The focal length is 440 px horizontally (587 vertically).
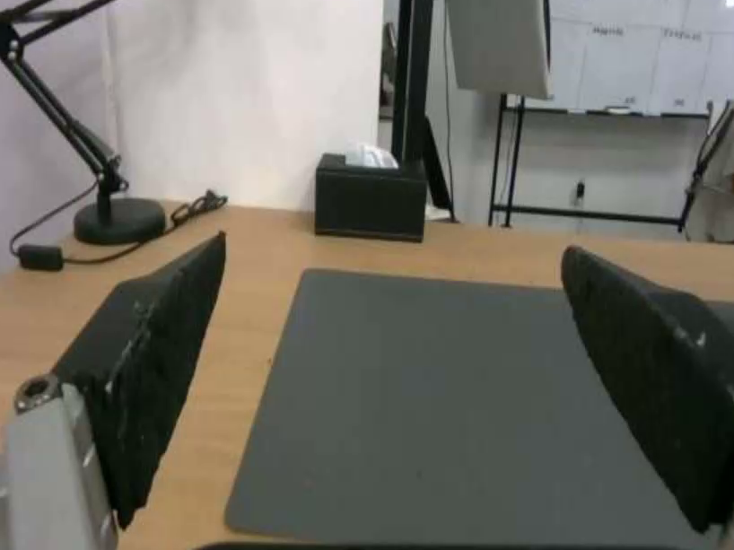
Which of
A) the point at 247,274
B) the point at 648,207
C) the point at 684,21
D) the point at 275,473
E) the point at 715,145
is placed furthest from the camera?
the point at 648,207

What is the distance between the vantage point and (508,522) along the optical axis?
32.3 centimetres

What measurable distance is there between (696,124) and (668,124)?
0.180m

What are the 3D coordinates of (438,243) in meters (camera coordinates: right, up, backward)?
(0.127, 0.043, -0.781)

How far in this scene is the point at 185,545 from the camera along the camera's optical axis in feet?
0.976

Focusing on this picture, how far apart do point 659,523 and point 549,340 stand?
215 mm

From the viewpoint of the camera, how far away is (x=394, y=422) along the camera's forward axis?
1.314 feet

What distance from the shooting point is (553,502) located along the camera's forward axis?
1.109 feet

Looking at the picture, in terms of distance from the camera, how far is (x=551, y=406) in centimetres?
42.8

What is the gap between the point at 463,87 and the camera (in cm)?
202.8

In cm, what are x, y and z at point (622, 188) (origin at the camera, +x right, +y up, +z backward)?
(170.5, 43.4, -291.9)

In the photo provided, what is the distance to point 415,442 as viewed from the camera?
1.251 feet

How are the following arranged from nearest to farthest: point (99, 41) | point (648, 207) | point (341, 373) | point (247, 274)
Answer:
point (341, 373)
point (247, 274)
point (99, 41)
point (648, 207)

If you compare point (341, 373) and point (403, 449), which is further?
point (341, 373)

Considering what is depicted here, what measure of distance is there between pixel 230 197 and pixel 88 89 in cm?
29.6

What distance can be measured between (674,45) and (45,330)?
3.245m

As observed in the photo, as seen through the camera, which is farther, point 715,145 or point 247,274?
point 715,145

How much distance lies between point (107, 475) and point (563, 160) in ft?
10.353

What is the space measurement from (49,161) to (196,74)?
318 mm

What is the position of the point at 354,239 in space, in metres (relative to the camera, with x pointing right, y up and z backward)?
(-0.022, 0.048, -0.769)

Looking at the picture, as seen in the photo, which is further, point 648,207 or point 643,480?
point 648,207

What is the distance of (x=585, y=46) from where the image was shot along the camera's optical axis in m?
2.593

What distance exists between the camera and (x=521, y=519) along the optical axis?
1.066 feet
